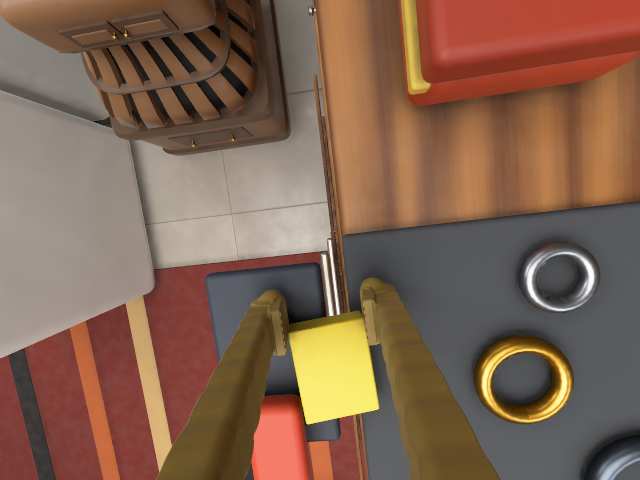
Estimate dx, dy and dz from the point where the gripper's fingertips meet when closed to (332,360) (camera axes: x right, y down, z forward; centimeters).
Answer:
(0.6, 3.7, -0.8)

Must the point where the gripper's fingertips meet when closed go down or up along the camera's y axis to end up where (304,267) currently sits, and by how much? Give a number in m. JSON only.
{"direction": "up", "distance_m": 0.034}

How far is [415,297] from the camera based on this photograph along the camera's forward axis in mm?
231

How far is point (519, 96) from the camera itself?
21.5 cm

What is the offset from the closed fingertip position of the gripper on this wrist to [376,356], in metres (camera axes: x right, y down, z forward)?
(0.044, 0.042, 0.012)

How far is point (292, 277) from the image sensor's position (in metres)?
0.232

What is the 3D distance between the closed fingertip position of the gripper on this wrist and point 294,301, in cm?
2.6

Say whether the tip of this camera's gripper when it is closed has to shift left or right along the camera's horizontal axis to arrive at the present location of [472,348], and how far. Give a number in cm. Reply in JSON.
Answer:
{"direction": "right", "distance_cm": 12.2}

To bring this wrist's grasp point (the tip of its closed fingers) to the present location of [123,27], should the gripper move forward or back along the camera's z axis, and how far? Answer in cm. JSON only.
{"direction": "forward", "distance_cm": 30.7}

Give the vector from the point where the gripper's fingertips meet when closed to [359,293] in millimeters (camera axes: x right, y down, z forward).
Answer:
(29, -12, 7)

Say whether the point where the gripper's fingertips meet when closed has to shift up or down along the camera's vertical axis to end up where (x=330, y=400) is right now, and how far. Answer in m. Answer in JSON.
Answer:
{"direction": "down", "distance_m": 0.069}

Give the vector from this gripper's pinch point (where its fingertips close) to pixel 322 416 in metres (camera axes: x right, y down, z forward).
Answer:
(-0.002, 0.083, -0.004)

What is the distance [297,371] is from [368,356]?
56 mm

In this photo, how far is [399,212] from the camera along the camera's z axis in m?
0.232

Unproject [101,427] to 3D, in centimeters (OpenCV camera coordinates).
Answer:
(-105.4, 90.4, 136.2)

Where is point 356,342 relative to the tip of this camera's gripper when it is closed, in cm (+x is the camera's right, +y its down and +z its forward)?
(2.5, 2.3, -0.9)

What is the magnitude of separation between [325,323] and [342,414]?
75 mm

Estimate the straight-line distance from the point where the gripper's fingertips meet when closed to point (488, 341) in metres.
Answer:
0.136

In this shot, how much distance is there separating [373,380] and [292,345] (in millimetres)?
70

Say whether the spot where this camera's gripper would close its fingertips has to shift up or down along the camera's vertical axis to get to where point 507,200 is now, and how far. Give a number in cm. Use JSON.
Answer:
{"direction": "up", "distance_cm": 8.8}
